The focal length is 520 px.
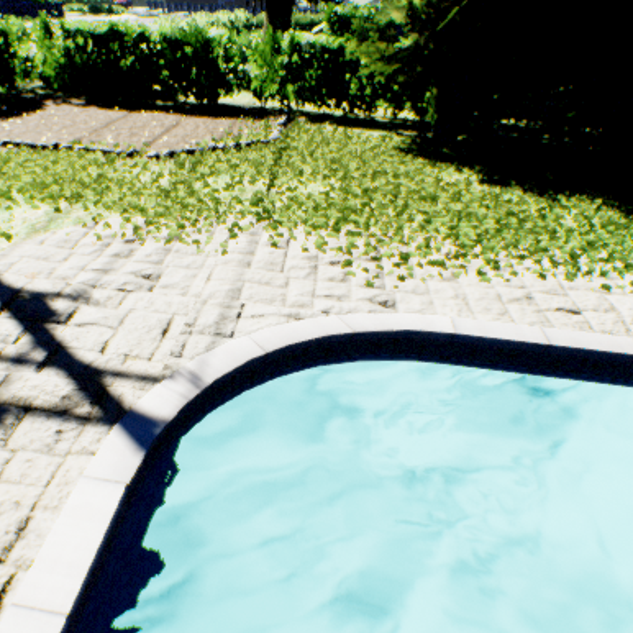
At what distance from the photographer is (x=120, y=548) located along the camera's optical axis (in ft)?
10.5

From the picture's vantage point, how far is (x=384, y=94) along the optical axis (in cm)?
1399

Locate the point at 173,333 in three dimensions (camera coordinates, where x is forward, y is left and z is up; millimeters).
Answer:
(4609, 1314, -159)

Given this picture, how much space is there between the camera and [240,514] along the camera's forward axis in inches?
215

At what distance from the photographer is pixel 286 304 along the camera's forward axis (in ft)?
17.5

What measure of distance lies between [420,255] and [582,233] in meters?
2.74

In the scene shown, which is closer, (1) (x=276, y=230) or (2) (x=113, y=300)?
(2) (x=113, y=300)

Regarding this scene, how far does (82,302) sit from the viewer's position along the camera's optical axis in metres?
4.89

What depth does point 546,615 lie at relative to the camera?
588 cm

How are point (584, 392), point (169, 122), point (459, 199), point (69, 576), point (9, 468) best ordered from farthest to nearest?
point (169, 122) > point (459, 199) > point (584, 392) > point (9, 468) > point (69, 576)

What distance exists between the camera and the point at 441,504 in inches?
251

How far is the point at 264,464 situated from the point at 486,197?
19.6 feet

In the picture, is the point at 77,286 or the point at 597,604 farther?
the point at 597,604

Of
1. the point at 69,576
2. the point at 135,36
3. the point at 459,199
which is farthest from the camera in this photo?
the point at 135,36

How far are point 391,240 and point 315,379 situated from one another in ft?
8.56

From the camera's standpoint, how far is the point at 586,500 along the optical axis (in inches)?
245

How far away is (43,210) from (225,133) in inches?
231

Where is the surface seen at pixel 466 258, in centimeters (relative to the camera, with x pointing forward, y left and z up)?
(669, -174, 68)

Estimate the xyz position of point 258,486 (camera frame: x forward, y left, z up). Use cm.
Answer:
(545, 64, -181)

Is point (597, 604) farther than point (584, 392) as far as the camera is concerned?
Yes

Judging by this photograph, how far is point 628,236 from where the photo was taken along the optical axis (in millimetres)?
8094

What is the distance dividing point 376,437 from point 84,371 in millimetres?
3243

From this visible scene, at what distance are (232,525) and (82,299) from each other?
2.84 metres
